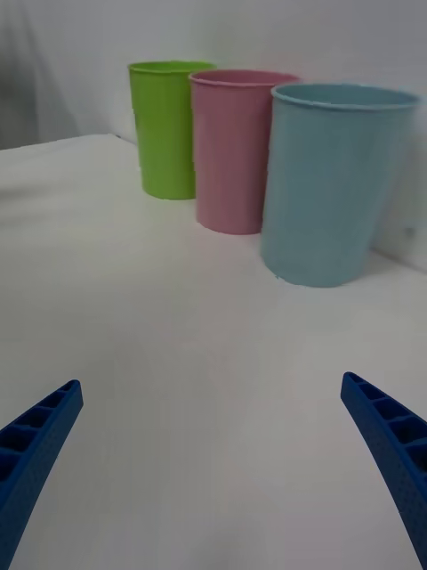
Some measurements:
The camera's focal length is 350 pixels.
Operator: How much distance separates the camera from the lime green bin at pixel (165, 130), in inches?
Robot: I'd estimate 24.1 inches.
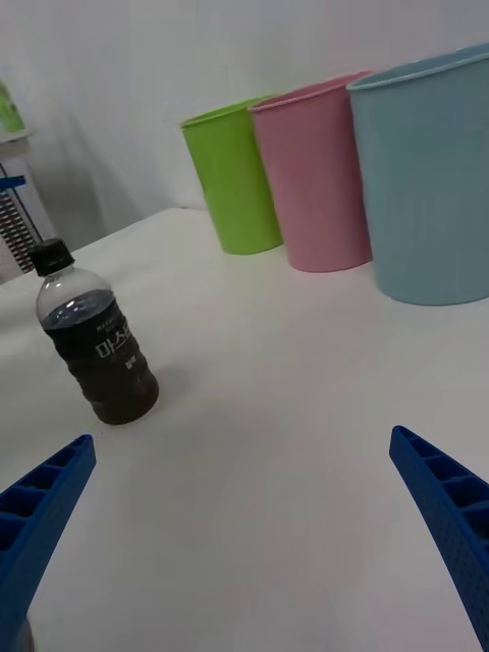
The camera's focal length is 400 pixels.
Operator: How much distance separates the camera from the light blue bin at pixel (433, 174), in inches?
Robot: I'd estimate 14.1 inches.
